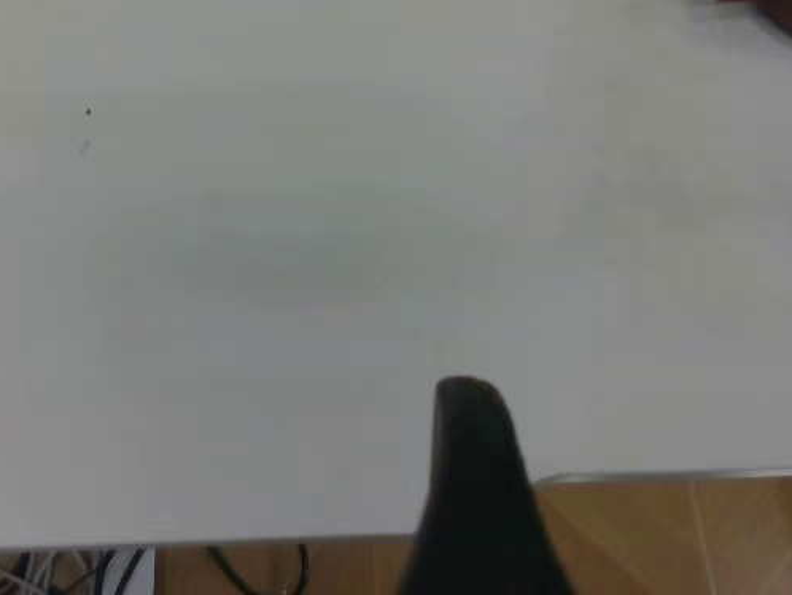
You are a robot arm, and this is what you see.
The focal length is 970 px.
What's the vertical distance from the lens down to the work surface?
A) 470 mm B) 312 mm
A) 470 mm
